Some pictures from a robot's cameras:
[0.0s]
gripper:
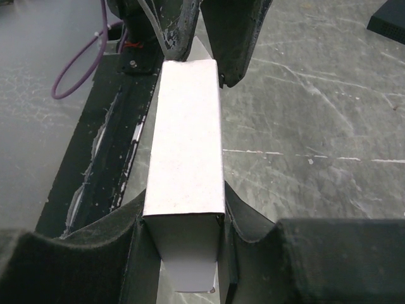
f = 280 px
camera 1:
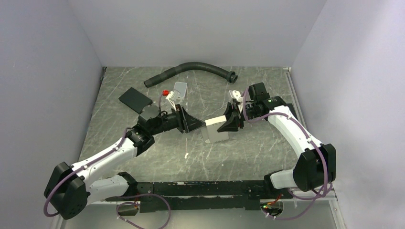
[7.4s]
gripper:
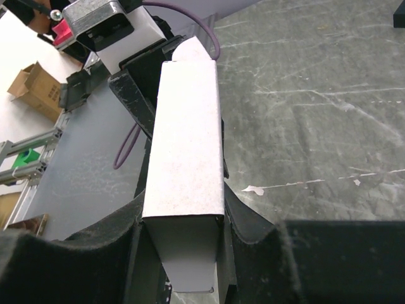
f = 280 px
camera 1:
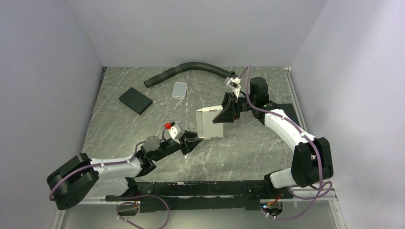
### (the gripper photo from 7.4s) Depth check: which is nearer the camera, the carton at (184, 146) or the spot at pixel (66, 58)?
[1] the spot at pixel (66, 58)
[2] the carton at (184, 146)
2

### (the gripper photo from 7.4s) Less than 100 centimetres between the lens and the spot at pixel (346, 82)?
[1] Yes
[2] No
1

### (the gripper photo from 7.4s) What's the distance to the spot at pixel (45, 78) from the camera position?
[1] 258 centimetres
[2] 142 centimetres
1

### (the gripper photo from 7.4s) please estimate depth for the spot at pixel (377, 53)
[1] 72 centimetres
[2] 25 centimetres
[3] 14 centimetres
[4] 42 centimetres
4

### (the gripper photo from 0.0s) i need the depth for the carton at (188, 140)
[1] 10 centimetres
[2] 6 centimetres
1

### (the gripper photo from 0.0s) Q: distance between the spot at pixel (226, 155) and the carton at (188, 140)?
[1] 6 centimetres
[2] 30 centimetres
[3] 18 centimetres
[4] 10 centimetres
2

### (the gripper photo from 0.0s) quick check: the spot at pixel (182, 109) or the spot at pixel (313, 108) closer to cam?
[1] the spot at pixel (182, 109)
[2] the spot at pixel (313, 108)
1

